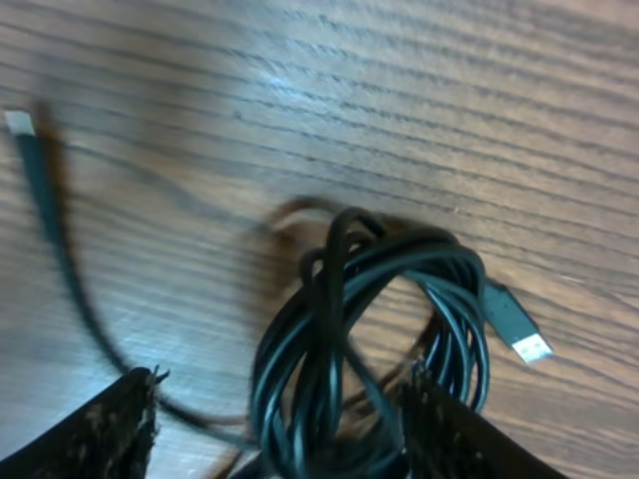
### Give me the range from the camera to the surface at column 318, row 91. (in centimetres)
Measured from the camera, the surface at column 318, row 91 is 14 centimetres away.

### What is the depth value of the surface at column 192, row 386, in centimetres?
From where the picture was taken, the surface at column 192, row 386 is about 16 centimetres away.

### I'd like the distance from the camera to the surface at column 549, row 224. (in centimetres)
The range from the camera to the surface at column 549, row 224 is 18 centimetres.

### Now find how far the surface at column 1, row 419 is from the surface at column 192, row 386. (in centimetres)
The direct distance between the surface at column 192, row 386 and the surface at column 1, row 419 works out to 7 centimetres.

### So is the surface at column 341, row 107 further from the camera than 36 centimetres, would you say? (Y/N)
N

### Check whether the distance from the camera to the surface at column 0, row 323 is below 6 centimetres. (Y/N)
N

